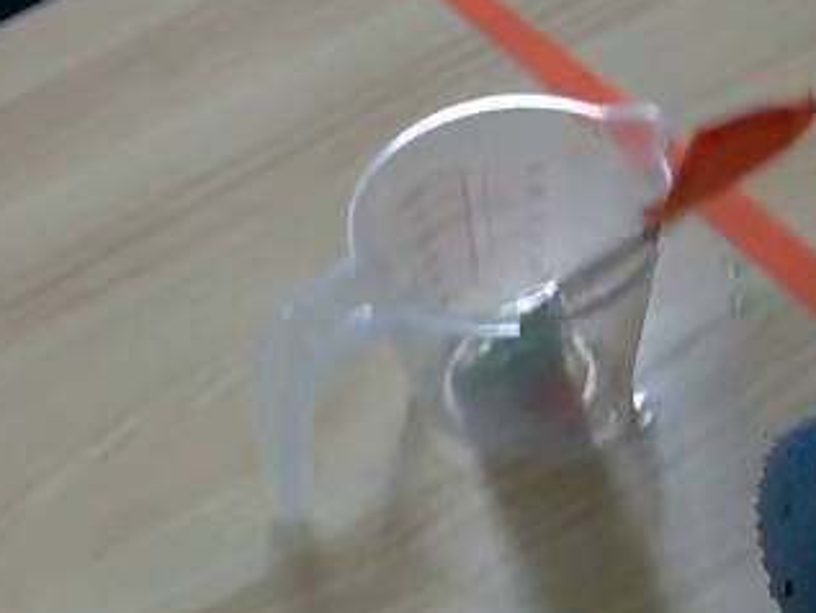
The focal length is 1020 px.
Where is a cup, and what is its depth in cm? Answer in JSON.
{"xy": [498, 258], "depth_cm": 35.3}
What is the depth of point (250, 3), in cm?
52.6
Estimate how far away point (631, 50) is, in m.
0.439
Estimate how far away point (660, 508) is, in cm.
31.7
